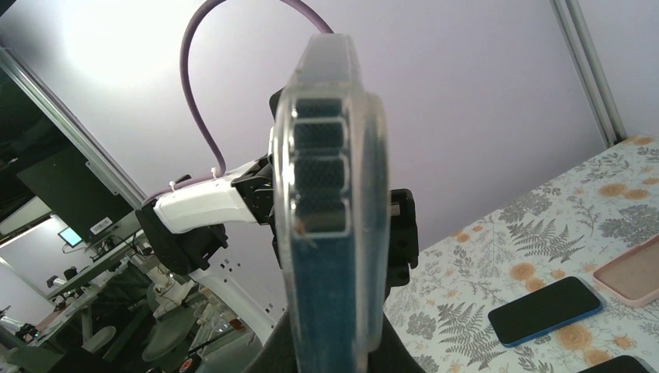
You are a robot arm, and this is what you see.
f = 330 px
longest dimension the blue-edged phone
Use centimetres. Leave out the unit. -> 15.3
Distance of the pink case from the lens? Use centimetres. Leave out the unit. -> 47.3
